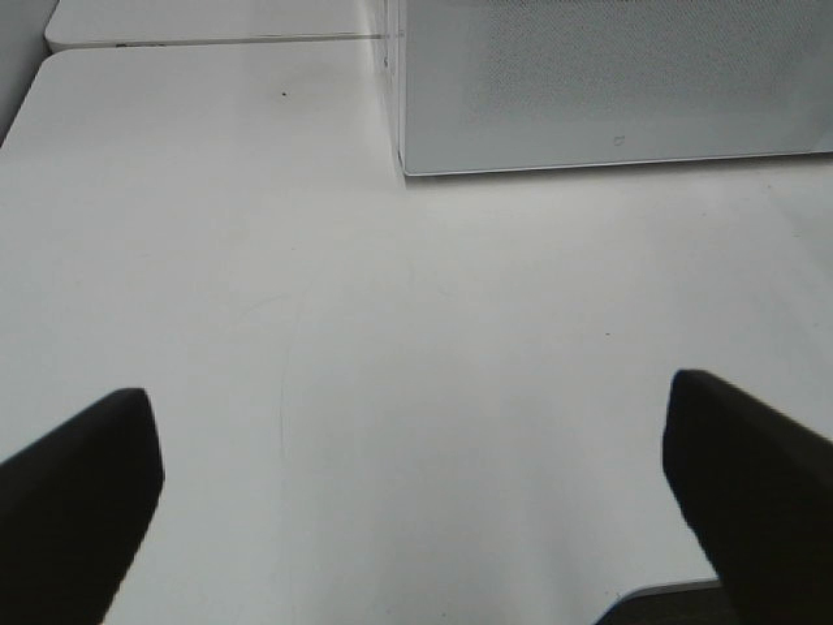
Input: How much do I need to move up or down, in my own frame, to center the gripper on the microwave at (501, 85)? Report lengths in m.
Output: up by 0.040m
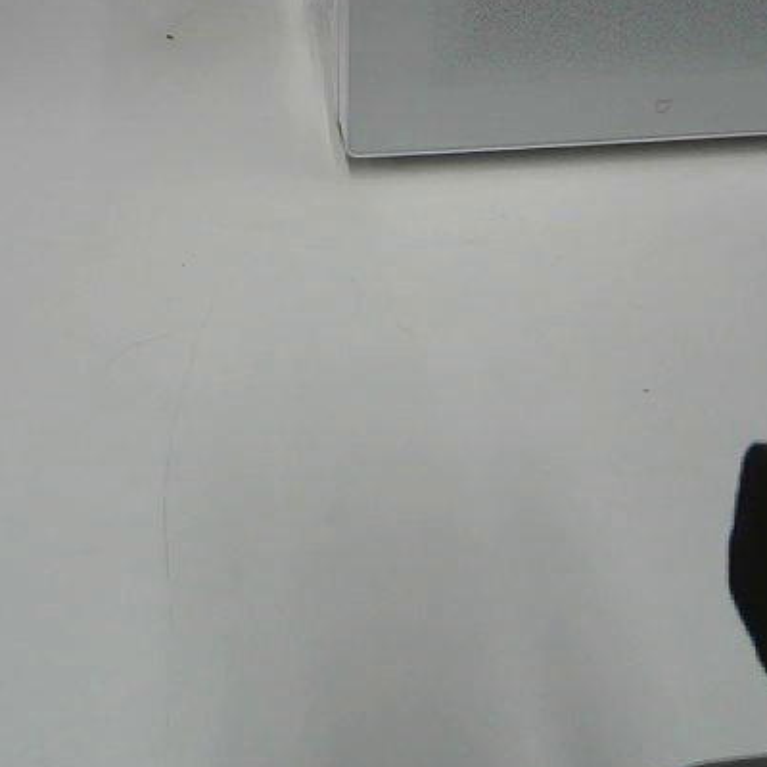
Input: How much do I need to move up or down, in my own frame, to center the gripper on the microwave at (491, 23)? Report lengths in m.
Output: up by 0.040m
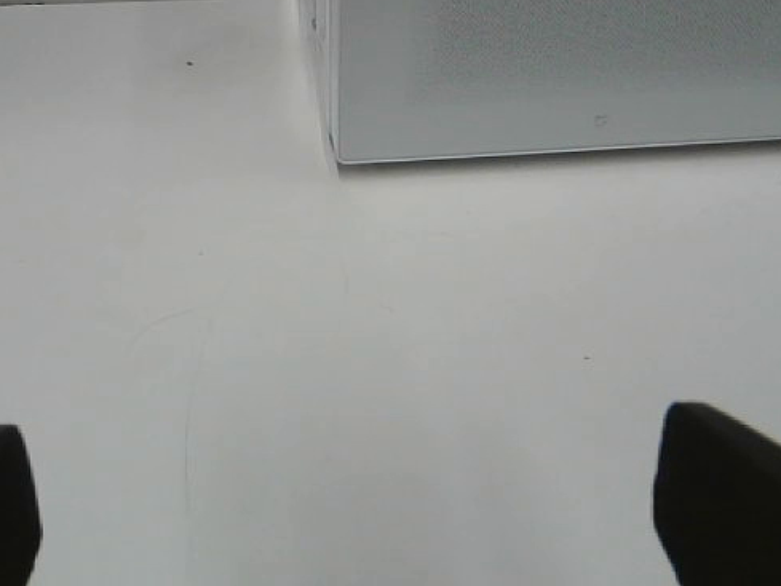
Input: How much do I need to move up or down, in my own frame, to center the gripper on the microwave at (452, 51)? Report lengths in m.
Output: up by 0.041m
